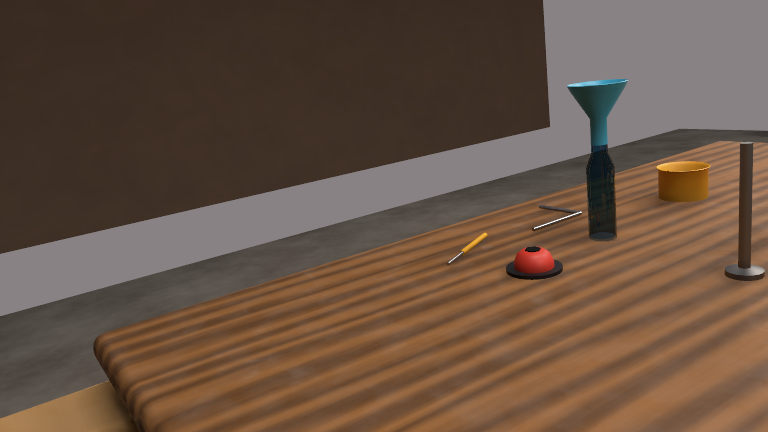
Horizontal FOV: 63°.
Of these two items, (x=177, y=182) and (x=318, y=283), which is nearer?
(x=318, y=283)

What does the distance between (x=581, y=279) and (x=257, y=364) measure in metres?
0.494

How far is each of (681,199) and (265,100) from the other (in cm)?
564.2

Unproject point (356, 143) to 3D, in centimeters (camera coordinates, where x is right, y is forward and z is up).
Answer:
(-31.3, 719.4, 82.4)

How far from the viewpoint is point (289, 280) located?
112.0cm

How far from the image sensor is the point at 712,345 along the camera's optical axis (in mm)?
719

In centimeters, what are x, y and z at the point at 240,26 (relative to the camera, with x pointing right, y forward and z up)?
(-142.1, 626.3, 187.6)

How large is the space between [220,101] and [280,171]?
37.67 inches

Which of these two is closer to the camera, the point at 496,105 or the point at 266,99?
the point at 266,99

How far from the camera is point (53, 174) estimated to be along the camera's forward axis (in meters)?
5.514

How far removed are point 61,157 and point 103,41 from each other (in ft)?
3.568

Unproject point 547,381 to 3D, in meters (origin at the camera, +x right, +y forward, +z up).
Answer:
(0.177, 0.686, -0.179)

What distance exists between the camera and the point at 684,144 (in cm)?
645.9

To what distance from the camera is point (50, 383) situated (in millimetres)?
2798

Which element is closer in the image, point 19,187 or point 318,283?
point 318,283

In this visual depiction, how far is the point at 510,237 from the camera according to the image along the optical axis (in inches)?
47.65

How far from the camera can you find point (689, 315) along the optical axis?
79.9cm

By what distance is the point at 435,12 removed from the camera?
756.4 cm

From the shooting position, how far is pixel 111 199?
5807 millimetres

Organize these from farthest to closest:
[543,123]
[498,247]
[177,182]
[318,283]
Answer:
[543,123]
[177,182]
[498,247]
[318,283]

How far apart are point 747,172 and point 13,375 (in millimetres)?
3129

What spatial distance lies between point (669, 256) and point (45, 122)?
5.616 meters

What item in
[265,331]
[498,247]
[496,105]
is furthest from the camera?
[496,105]
